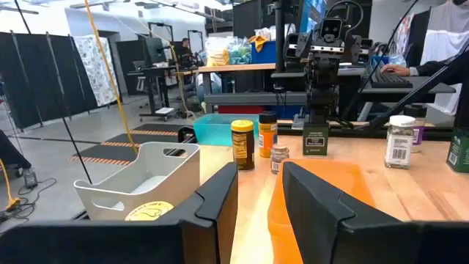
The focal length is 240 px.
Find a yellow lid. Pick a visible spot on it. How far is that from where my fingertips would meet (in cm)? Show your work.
Where the fingertips would meet: pixel (258, 175), depth ~ 11.0 cm
Yellow lid: pixel (242, 125), depth ~ 51.0 cm
Ahead = object depth - fingertip depth = 51.0 - 11.0 = 40.0 cm
Right of the fingertips ~ 0.2 cm
Down from the fingertips ~ -3.7 cm
Straight-line distance = sqrt(ahead**2 + right**2 + down**2) = sqrt(40.0**2 + 0.2**2 + (-3.7)**2) = 40.2 cm
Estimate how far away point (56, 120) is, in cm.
467.9
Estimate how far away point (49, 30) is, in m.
4.636
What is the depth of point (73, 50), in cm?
485.3
